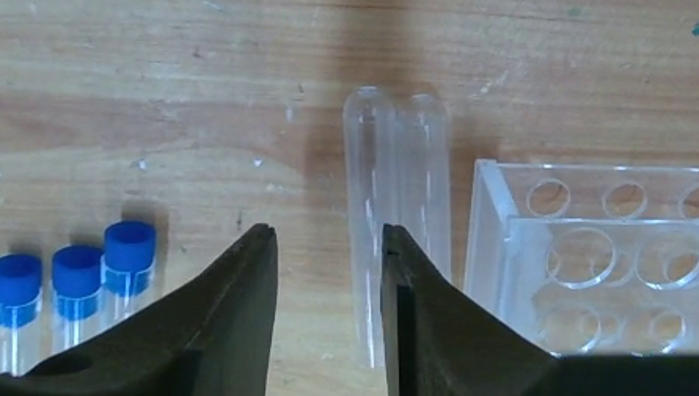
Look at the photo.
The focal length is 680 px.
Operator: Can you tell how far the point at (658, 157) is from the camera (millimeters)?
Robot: Estimated at 167 millimeters.
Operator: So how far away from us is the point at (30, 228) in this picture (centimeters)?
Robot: 18.1 centimeters, roughly.
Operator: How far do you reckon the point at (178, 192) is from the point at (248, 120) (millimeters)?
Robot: 28 millimeters
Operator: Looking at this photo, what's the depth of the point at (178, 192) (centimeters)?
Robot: Close to 17.5 centimeters.
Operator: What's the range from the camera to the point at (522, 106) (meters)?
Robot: I'd estimate 0.162 meters.
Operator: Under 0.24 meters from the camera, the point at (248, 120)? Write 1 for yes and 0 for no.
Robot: 1
